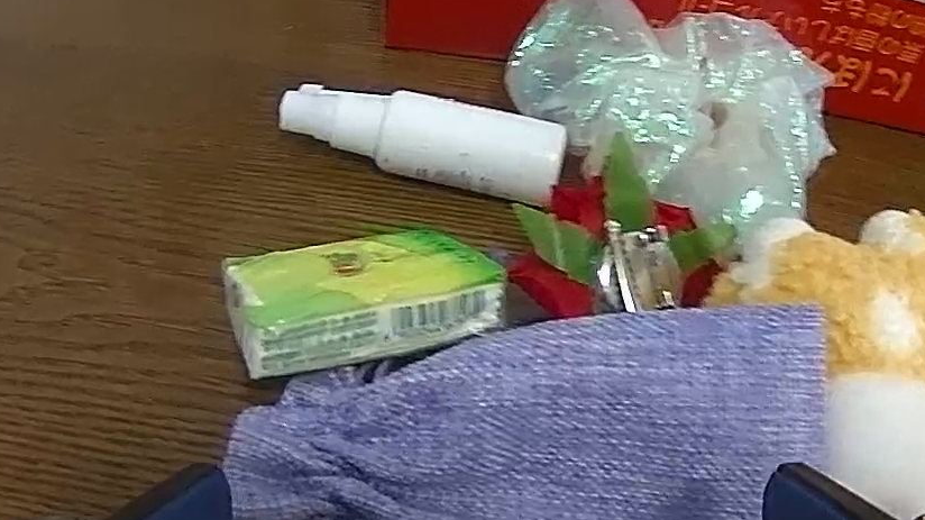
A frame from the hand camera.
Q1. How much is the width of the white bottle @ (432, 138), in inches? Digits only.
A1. 1.1

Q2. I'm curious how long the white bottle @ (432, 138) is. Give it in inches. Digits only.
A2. 3.9

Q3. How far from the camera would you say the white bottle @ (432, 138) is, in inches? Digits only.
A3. 10.7

